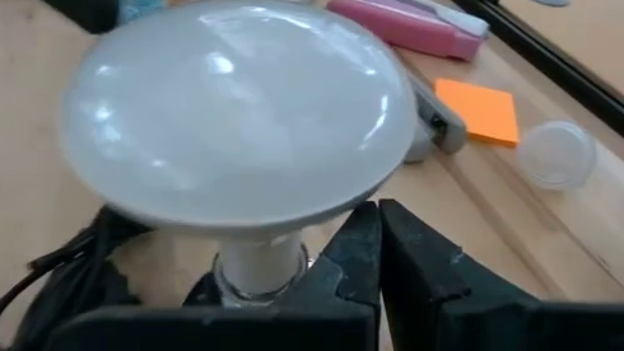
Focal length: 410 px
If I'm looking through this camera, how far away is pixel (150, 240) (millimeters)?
272 mm
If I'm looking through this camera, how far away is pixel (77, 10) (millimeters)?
133 mm
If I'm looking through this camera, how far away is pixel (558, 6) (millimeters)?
562 mm
